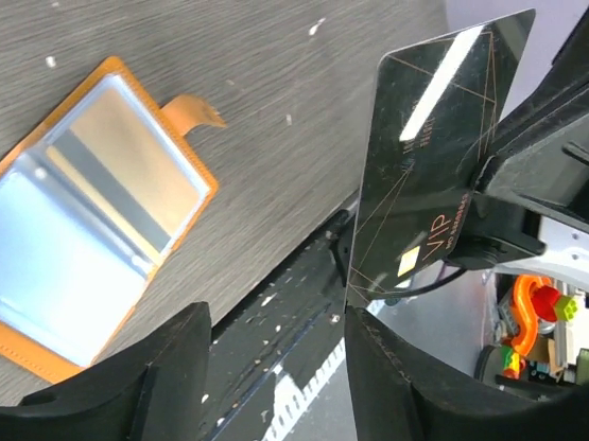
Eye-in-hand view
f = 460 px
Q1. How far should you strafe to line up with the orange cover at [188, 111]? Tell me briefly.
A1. From here, 5.6 cm to the left.

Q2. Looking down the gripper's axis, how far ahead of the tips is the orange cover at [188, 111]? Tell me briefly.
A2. 17.2 cm along the approach axis.

